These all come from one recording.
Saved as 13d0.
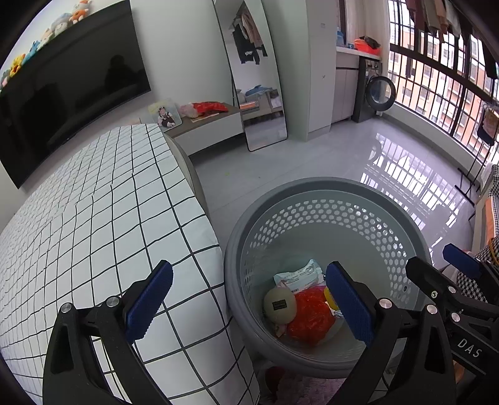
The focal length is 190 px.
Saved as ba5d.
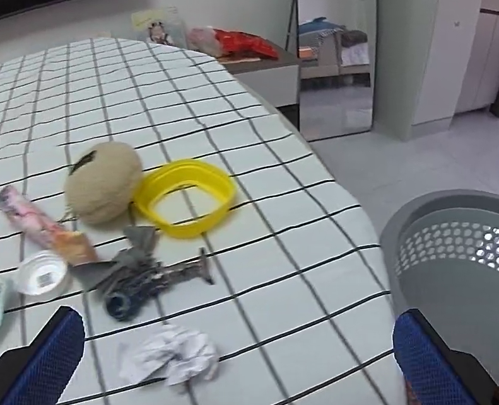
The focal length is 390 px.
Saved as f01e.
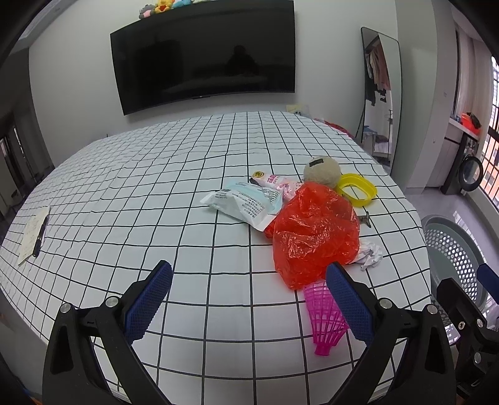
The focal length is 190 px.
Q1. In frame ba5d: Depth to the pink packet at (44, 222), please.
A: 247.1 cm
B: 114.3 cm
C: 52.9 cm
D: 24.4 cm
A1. D

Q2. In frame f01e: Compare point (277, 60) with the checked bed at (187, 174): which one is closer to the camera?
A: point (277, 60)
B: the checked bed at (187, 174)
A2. B

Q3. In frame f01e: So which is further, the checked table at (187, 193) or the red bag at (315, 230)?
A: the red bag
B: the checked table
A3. B

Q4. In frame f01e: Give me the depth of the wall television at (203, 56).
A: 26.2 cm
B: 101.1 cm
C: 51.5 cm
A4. B

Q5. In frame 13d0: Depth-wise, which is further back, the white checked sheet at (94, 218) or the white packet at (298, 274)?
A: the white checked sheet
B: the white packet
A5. B

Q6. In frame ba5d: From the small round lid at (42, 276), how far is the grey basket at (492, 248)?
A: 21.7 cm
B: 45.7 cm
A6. B

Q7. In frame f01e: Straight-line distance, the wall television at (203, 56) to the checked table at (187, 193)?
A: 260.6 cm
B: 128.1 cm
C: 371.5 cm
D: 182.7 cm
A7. B

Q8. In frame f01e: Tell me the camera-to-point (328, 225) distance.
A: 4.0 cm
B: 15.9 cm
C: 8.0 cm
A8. B

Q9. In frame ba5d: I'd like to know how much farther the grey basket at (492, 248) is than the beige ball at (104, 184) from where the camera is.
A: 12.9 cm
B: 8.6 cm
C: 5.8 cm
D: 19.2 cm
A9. A

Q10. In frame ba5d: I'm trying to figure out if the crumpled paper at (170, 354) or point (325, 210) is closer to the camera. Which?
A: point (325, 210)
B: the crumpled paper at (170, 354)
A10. B

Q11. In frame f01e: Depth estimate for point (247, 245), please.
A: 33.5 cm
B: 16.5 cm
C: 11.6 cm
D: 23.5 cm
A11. D

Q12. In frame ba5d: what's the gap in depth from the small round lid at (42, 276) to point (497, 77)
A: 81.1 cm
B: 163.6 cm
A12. B

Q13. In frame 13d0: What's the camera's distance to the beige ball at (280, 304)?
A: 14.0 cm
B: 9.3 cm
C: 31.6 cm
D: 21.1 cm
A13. C

